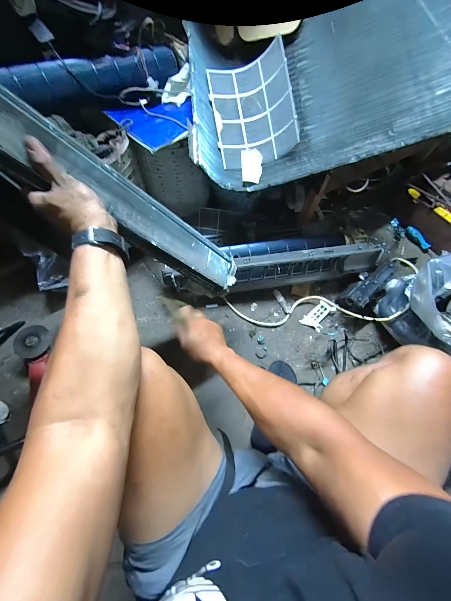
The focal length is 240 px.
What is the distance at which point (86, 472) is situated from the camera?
0.20m

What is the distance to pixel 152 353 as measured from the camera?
357 millimetres

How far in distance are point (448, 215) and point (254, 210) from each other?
0.71 meters

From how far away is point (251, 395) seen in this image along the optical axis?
1.284 feet

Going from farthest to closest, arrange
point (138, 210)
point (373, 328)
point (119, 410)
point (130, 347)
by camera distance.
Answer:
point (373, 328), point (138, 210), point (130, 347), point (119, 410)

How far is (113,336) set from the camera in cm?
27.4

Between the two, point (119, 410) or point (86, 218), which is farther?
point (86, 218)

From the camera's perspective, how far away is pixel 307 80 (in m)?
0.69

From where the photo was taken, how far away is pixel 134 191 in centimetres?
42.2

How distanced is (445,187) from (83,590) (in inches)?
55.66

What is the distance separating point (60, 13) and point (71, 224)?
0.57m

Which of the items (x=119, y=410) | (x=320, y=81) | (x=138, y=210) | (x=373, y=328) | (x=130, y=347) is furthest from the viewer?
(x=373, y=328)

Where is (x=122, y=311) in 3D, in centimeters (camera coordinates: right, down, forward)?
(-12.8, 1.3, 29.8)

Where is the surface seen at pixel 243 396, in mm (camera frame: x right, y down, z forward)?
(30, 160, 402)

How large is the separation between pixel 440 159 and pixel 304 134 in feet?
2.24

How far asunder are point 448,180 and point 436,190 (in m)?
0.09

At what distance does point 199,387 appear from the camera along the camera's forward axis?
0.77 meters

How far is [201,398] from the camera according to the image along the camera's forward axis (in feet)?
2.49

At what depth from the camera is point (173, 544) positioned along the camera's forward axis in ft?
1.07

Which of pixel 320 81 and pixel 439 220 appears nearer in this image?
pixel 320 81

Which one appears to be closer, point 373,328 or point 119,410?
point 119,410

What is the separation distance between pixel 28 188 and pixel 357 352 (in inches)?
37.21

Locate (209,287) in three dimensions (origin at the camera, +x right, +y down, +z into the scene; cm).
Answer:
(-3.8, -3.0, 56.7)
